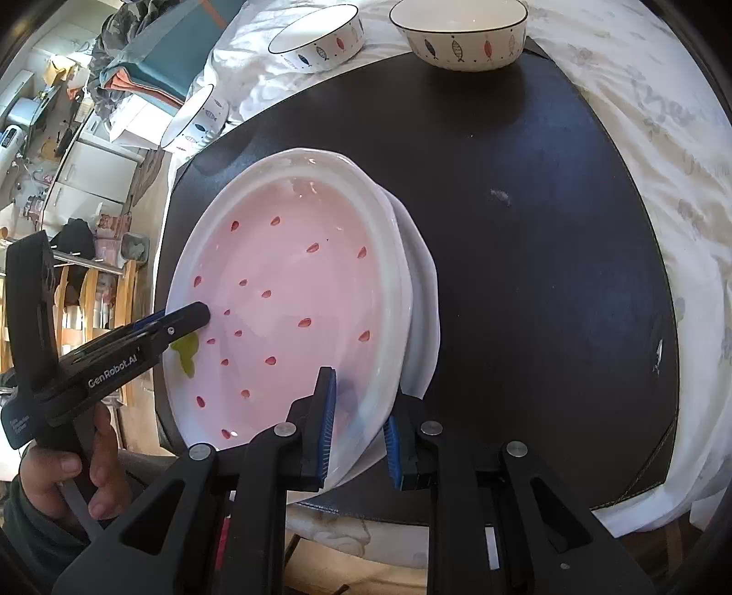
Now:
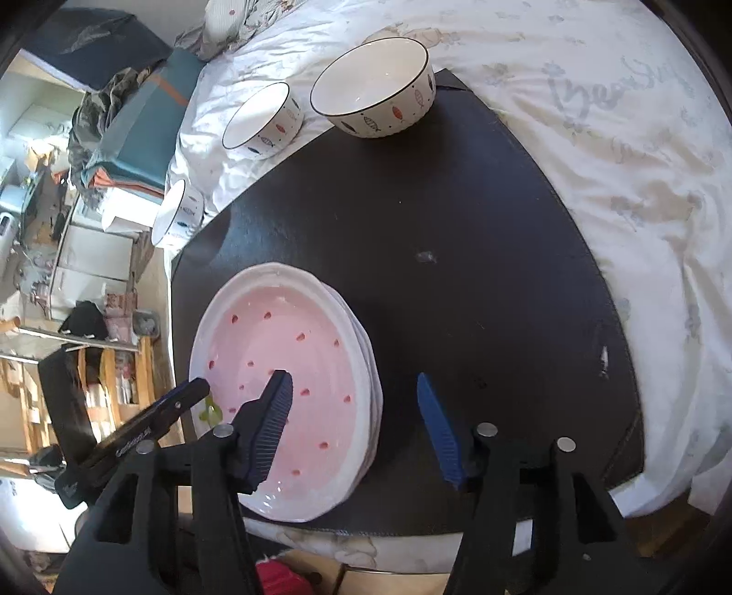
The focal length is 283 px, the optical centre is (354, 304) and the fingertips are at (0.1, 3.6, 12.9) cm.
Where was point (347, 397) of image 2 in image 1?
[365, 334]
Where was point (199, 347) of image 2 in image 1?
[186, 260]
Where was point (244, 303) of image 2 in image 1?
[252, 203]
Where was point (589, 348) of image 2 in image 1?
[646, 338]
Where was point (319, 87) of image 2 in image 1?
[400, 8]
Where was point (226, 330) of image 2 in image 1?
[222, 239]
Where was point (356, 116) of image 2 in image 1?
[444, 37]
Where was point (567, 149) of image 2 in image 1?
[644, 142]
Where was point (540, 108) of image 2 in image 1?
[622, 99]
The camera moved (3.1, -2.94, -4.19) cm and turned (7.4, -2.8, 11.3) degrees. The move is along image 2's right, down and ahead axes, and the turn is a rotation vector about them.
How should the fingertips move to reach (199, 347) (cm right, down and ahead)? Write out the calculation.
Match in image 1: (186, 260)
Lens distortion: too large to triangulate
Depth by eye ≈ 23.8 cm
Right of the camera ≈ -14.8 cm
Down from the camera ≈ 4.1 cm
Offset = (right, down, depth) - fingertips = (-14.8, 4.1, 23.8) - (0.1, 3.6, 12.9) = (-14.9, 0.5, 10.9) cm
If I closed now, would that point be between the fingertips? no
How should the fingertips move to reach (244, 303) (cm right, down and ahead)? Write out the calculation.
Match in image 1: (252, 203)
Lens distortion: too large to triangulate
Depth by eye ≈ 22.2 cm
Right of the camera ≈ -9.1 cm
Down from the camera ≈ -0.1 cm
Offset = (right, down, depth) - fingertips = (-9.1, -0.1, 22.2) - (0.1, 3.6, 12.9) = (-9.2, -3.7, 9.3) cm
If I closed now, would that point be between the fingertips? no
